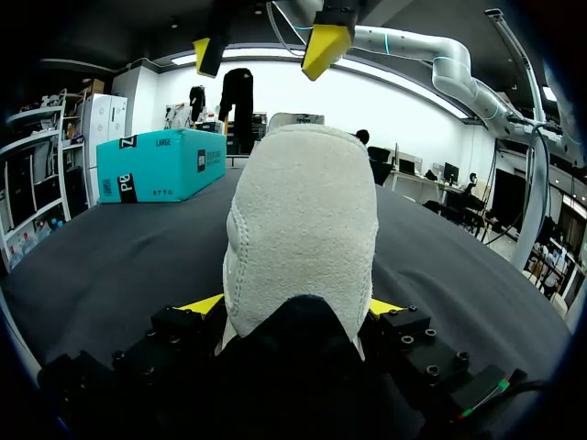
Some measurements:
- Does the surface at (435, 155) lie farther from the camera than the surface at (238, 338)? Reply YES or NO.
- YES
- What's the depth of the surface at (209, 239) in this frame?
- Approx. 229 mm
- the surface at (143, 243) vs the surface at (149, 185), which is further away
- The surface at (149, 185)
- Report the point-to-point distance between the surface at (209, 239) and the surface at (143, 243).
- Approx. 95 mm
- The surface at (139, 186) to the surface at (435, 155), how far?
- Approx. 4668 mm
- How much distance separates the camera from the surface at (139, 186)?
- Approx. 327 mm
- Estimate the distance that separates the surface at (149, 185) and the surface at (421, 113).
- Approx. 4425 mm
